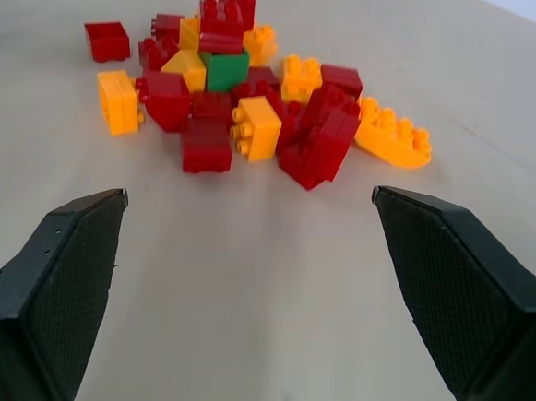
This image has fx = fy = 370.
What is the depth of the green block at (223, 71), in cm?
28.0
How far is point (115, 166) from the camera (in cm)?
23.4
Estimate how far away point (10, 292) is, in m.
0.06
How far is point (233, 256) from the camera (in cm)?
19.6
